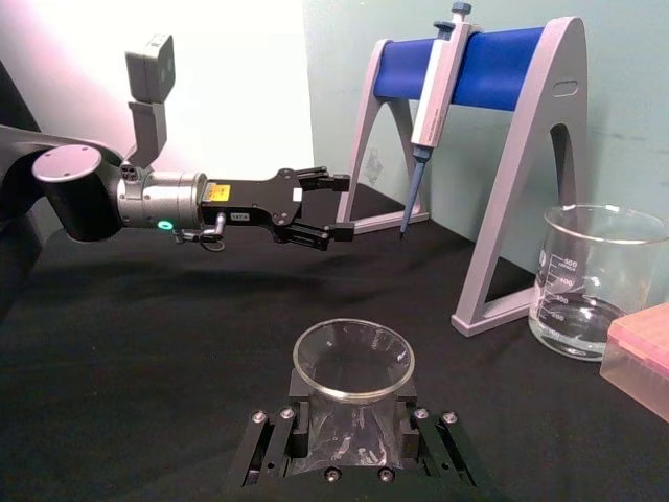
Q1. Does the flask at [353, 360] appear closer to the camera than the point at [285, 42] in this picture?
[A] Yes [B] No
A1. [A] Yes

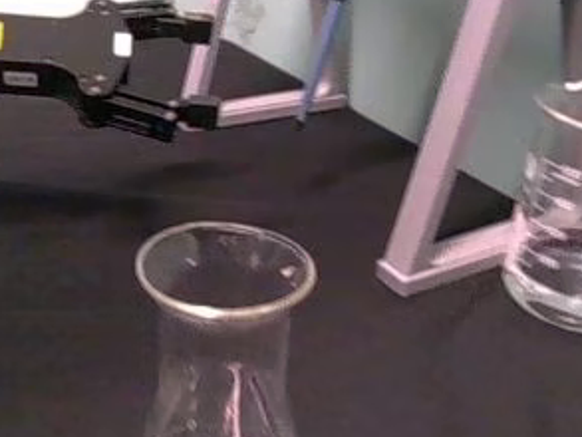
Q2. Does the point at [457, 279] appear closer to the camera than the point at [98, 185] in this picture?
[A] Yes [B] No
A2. [A] Yes

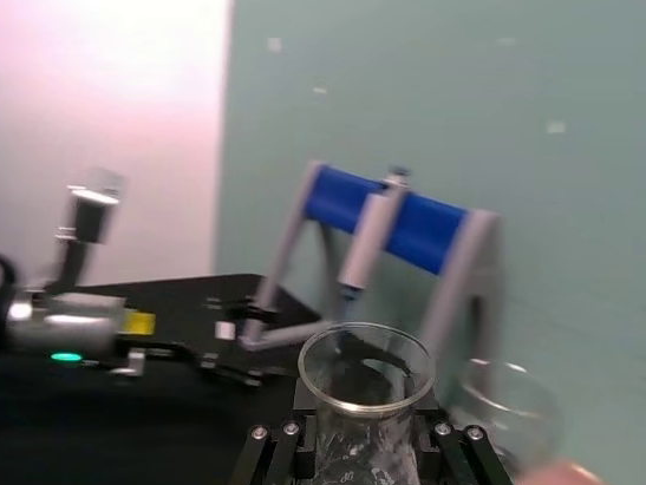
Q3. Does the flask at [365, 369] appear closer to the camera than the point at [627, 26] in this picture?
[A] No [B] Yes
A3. [B] Yes

